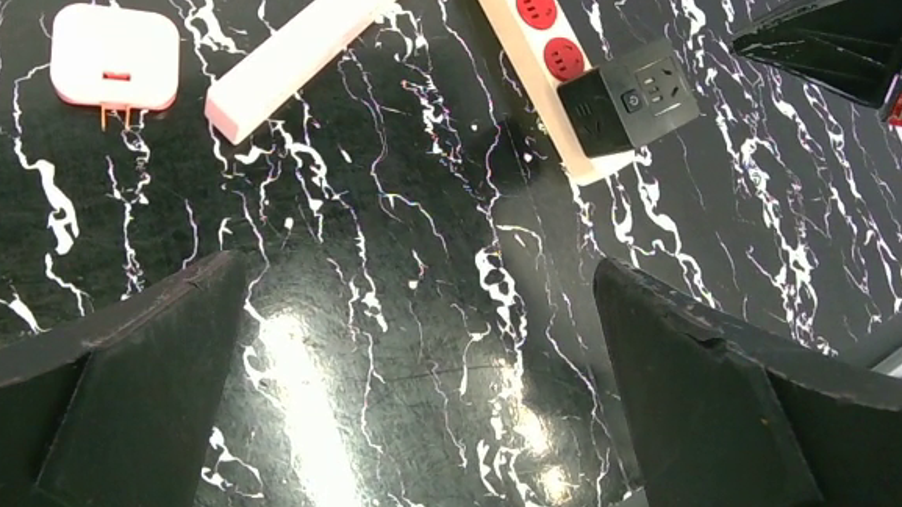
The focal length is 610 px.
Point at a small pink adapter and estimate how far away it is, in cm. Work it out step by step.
Location: (116, 55)
Opposite edges: (110, 110), (119, 8)
Span in the image = sqrt((119 - 110)^2 + (110 - 8)^2) = 102 px
Real span ≈ 6.0 cm
Depth = focal length * real span / span in the image = 610 * 6.0 / 102 = 35.9 cm
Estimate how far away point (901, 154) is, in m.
0.682
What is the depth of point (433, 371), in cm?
39.7
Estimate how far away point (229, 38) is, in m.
0.389
